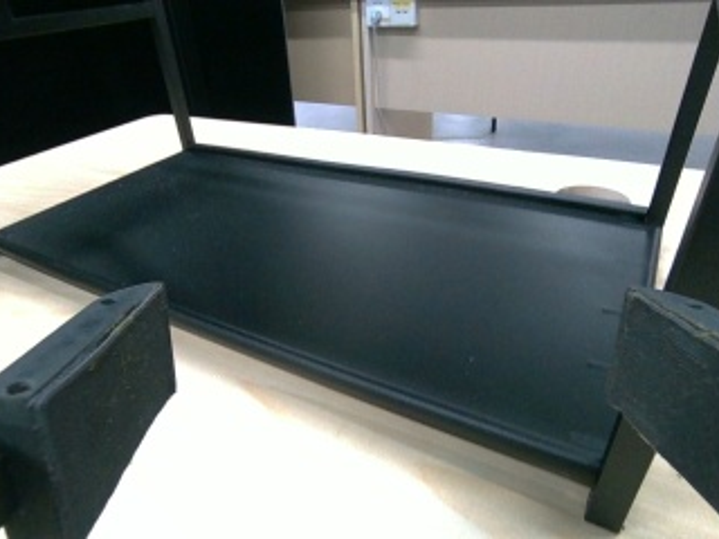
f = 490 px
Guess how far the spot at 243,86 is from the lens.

The camera is 131.3 cm from the spot at 243,86.

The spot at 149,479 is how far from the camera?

Depth: 18.0 cm.

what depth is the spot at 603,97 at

It's 121.1 cm away.

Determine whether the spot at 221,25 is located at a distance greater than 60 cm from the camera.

yes

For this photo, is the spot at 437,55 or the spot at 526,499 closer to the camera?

The spot at 526,499 is closest.

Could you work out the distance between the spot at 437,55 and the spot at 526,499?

My estimate is 134.7 cm.

